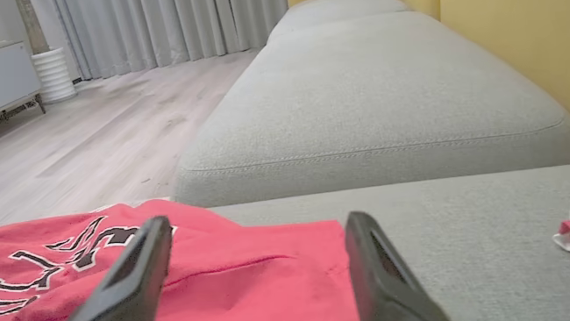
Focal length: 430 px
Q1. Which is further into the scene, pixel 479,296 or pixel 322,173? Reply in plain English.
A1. Pixel 322,173 sits farther back.

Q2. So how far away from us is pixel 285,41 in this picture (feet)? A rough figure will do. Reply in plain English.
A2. It's roughly 4 ft from the lens.

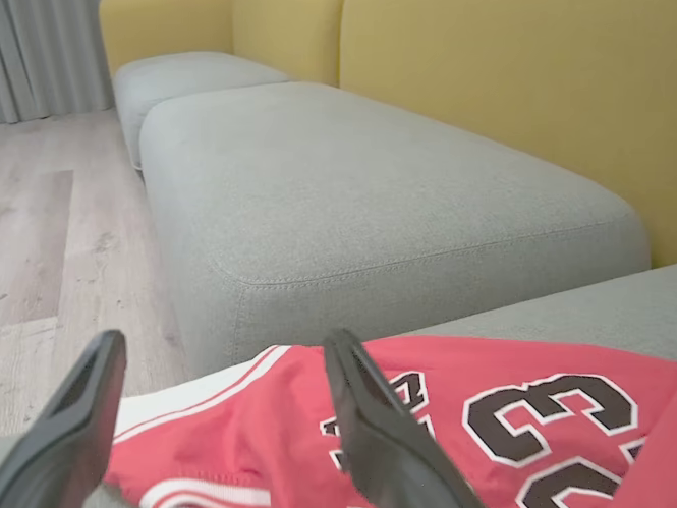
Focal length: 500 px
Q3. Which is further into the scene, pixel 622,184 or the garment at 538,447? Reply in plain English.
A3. Pixel 622,184 sits farther back.

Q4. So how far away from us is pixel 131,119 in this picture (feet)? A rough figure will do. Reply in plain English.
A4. It's roughly 5 ft from the lens.

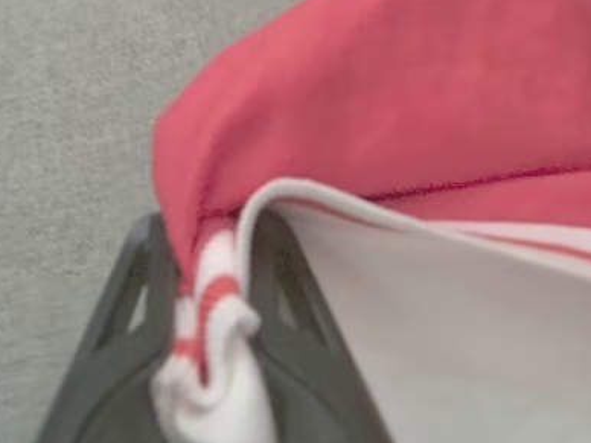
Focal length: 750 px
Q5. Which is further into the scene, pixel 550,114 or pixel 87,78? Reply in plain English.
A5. Pixel 87,78 sits farther back.

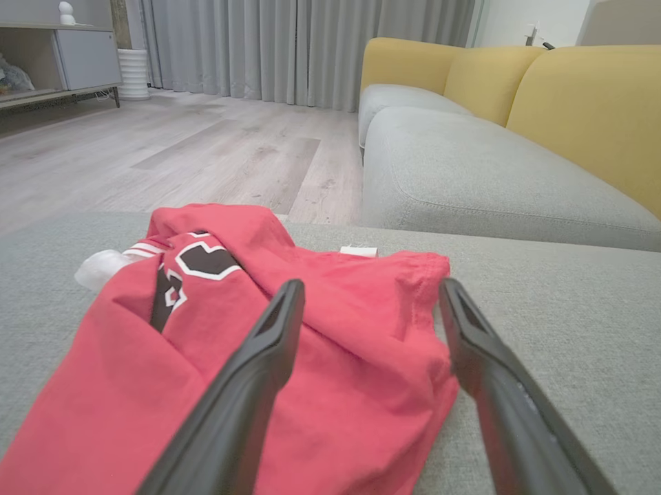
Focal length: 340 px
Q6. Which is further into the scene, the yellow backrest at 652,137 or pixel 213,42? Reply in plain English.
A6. Pixel 213,42 sits farther back.

